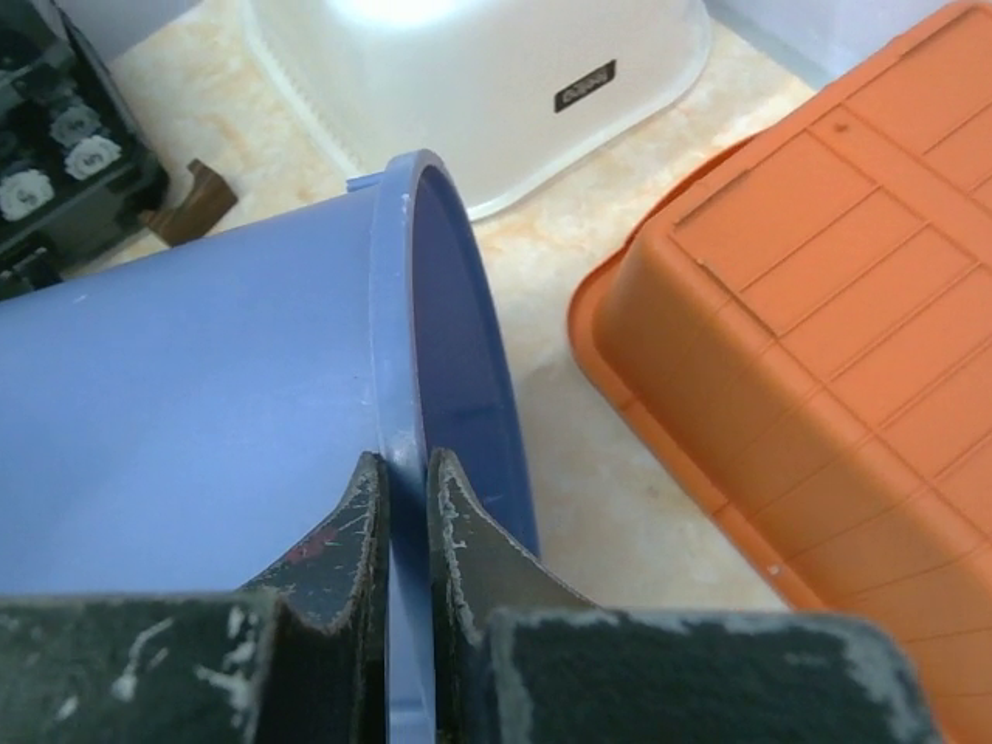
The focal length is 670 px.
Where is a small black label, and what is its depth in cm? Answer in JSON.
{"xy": [568, 96], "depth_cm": 40.9}
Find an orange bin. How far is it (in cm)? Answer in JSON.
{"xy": [833, 316], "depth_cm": 27.9}
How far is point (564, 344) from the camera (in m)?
0.406
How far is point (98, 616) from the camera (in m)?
0.034
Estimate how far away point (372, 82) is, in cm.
38.2
